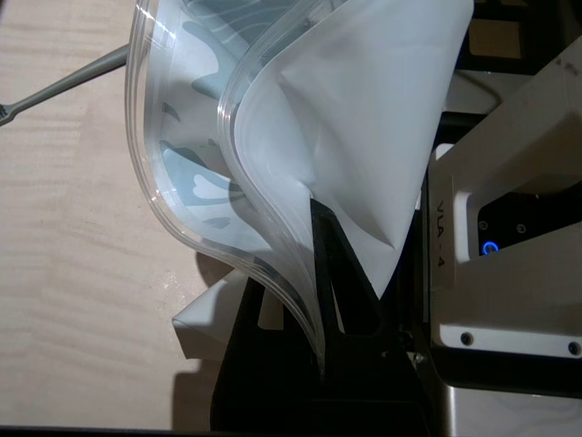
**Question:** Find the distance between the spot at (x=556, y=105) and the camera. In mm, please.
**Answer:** about 234 mm

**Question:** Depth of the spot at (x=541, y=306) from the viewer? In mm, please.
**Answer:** about 230 mm

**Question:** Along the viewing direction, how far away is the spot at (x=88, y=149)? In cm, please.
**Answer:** about 25.4 cm

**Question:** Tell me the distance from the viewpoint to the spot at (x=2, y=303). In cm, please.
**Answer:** about 22.2 cm

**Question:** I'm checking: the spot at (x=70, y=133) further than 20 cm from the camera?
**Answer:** yes

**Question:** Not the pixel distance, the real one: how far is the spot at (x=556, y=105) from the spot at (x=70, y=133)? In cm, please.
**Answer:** about 29.9 cm

